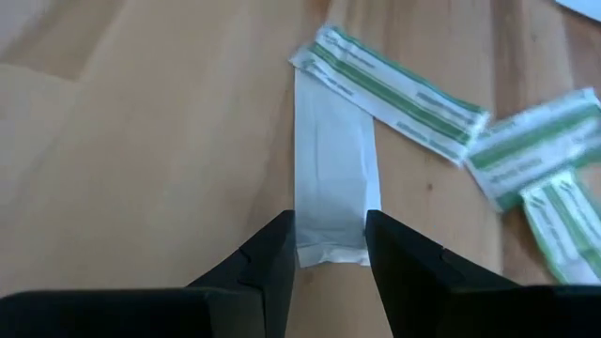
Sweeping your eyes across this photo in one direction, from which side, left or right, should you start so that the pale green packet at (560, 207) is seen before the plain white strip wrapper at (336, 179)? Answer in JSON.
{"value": "right"}
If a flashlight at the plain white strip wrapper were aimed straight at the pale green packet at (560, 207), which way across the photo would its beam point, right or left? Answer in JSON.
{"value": "right"}
